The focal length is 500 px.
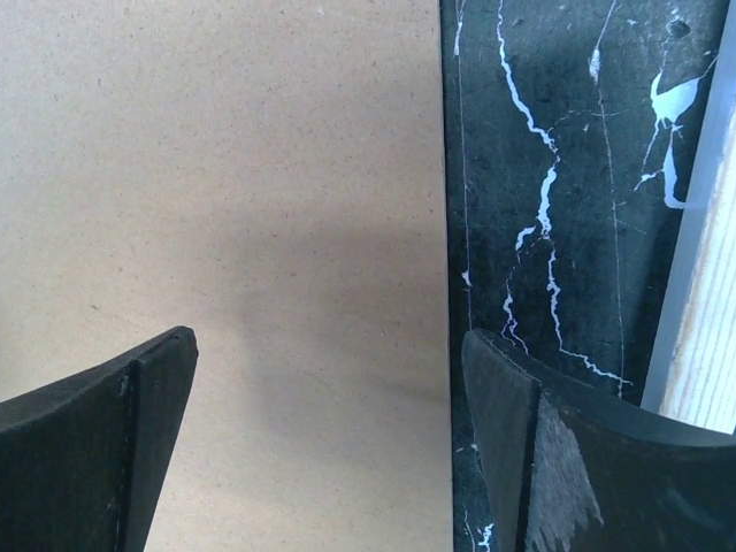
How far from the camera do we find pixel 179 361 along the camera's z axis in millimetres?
134

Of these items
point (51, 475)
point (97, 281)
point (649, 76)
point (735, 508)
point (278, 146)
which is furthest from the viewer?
point (97, 281)

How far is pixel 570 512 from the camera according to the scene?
8.0 centimetres

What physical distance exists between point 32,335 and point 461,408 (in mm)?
208

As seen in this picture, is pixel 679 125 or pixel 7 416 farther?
pixel 679 125

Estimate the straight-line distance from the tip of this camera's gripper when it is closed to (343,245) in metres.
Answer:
0.031

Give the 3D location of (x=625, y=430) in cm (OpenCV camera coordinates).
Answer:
(3.7, 2.2, 7.2)

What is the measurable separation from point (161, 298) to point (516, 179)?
0.141m

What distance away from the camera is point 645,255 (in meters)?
0.129

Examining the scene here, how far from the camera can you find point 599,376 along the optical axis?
0.468 ft

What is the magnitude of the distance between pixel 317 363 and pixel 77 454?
0.100 meters

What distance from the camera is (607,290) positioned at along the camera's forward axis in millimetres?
135

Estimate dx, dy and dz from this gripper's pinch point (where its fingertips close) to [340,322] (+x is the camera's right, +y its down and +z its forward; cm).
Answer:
(0.3, -0.3, 2.0)

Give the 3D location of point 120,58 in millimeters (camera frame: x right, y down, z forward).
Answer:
(-84, -74, 166)

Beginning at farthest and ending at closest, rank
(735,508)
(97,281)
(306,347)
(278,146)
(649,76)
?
(97,281) > (306,347) > (278,146) > (649,76) > (735,508)

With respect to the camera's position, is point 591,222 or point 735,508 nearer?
point 735,508

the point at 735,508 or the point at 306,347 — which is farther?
the point at 306,347

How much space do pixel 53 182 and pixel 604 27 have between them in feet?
0.657

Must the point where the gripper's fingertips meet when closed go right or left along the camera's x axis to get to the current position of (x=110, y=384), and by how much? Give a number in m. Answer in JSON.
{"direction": "left", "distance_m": 0.038}

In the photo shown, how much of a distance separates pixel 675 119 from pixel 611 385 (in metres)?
0.072

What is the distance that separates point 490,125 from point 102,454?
0.117 m

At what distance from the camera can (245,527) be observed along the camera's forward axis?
223 millimetres

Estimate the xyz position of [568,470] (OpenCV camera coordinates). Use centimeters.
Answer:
(3.2, 3.1, 8.0)

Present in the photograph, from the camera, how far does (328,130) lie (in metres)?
0.148

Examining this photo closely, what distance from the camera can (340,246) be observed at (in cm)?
15.9

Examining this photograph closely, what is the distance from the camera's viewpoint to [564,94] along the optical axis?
12.4 cm

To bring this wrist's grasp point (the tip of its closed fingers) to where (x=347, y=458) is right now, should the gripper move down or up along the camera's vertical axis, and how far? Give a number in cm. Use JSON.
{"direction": "down", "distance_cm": 5.0}
